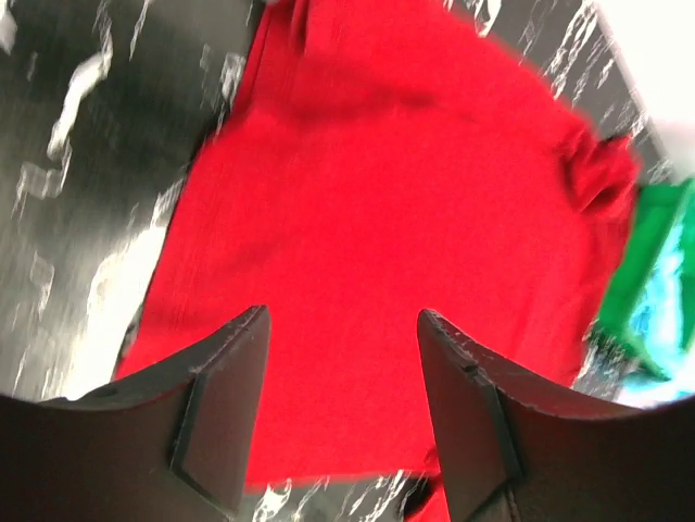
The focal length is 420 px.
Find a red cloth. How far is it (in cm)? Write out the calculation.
Position in the image: (394, 173)
Edge pixels: (307, 478), (474, 32)
Apparent size = sqrt((474 - 307)**2 + (478 - 32)**2) = 476 px
Actual size ~ 39.9 cm
Depth = focal length * actual size / apparent size = 420 * 39.9 / 476 = 35.2 cm
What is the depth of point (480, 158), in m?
0.397
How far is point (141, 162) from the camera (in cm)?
23.2
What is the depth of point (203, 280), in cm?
26.8
